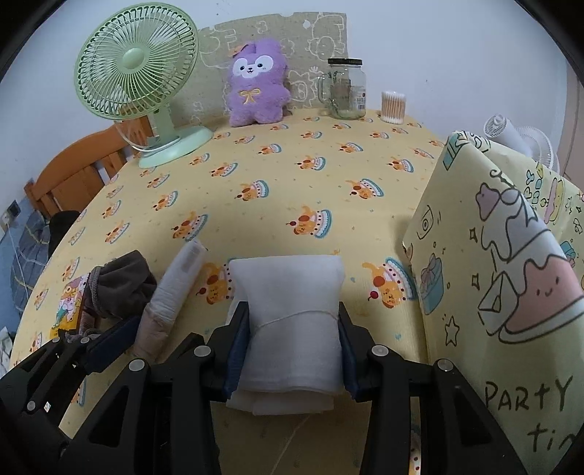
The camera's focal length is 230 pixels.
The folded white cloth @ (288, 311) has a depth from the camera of 10.2 centimetres.
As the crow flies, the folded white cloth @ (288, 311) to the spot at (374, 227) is 11.7 centimetres.
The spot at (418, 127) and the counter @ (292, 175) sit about 36.6 centimetres from each other.
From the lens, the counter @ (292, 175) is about 25.1 centimetres away.
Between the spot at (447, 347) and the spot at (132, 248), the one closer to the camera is the spot at (447, 347).
